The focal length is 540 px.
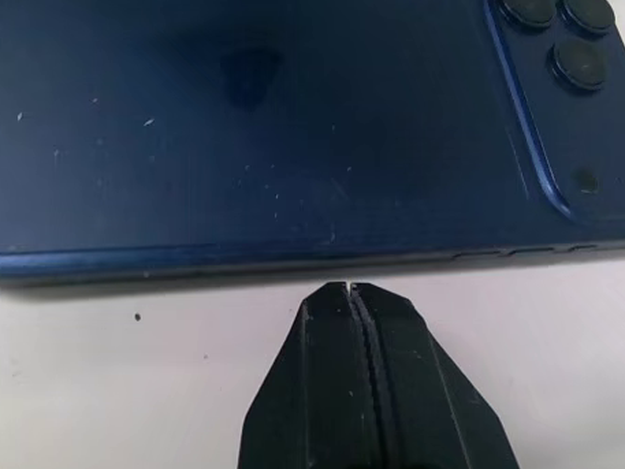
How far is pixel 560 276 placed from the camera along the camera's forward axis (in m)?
0.125

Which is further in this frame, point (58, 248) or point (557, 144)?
point (557, 144)

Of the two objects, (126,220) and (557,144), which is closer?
(126,220)

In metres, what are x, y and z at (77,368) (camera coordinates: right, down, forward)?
(-0.041, 0.023, 0.091)

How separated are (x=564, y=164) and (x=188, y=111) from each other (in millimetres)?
84

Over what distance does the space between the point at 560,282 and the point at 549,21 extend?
6.6 cm

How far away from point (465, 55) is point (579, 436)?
0.288 ft

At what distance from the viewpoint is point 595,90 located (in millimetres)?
137

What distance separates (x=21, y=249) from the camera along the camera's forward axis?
0.281 feet

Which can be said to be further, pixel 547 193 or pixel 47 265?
pixel 547 193

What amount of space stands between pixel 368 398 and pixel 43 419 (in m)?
0.059

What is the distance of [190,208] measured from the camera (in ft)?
0.313

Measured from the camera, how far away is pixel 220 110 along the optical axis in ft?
0.342

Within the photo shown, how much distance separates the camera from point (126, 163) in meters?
0.095

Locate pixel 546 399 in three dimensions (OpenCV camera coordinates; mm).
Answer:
(47, 33, 108)

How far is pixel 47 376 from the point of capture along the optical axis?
0.090 m

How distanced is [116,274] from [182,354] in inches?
0.73

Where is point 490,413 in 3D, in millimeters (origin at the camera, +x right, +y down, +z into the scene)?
(22, 22, 66)

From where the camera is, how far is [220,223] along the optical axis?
0.314ft

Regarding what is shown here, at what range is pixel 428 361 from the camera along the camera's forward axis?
7.0 centimetres

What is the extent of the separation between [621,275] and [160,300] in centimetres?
10.8
